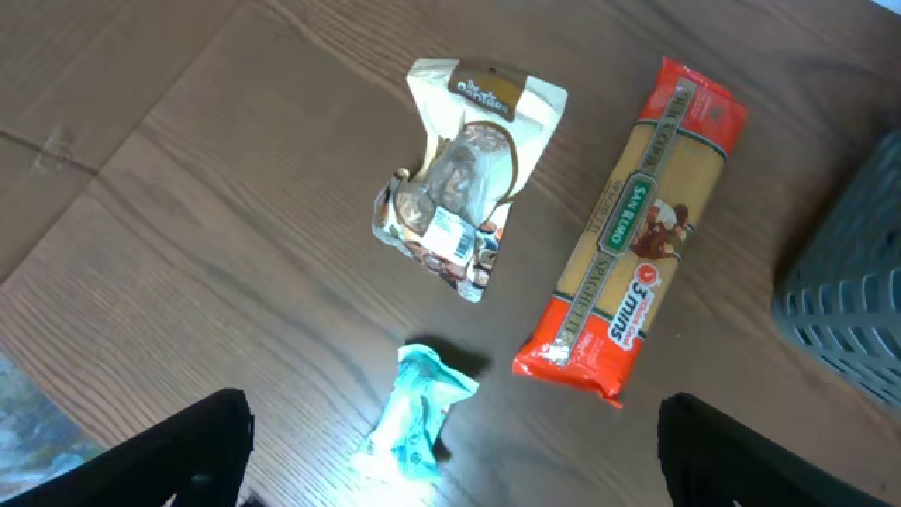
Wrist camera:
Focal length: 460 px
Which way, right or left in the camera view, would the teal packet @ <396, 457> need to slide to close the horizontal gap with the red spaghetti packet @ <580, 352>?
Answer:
right
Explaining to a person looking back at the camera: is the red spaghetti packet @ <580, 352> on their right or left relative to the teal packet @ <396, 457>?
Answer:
left
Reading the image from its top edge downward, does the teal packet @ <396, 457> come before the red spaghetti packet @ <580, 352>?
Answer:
no
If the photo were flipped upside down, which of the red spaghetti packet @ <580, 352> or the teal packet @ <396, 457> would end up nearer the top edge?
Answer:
the teal packet
